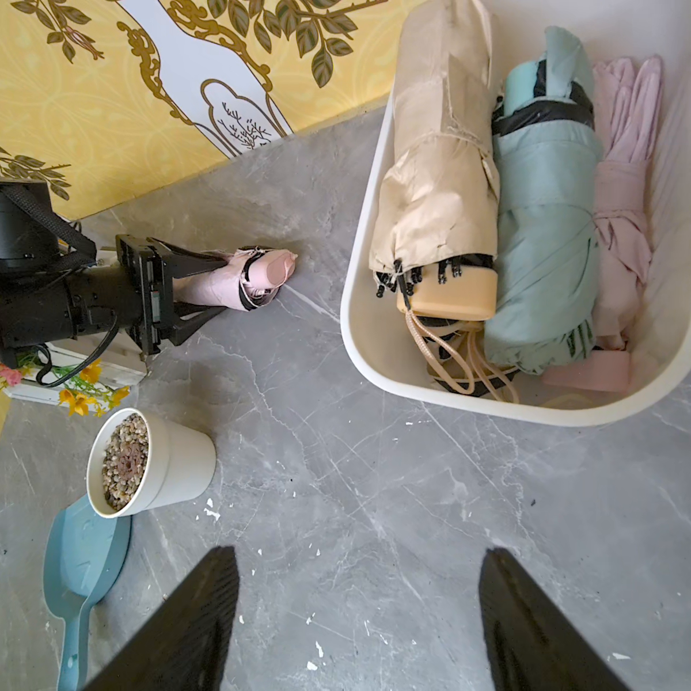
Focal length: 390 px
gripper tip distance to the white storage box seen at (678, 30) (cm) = 28.9
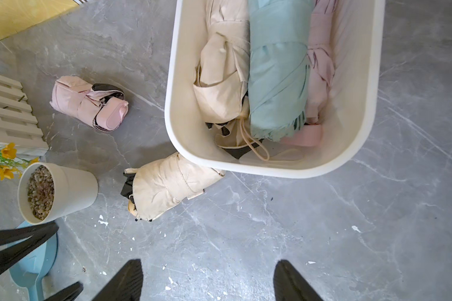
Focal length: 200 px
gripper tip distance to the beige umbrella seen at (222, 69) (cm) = 17.2
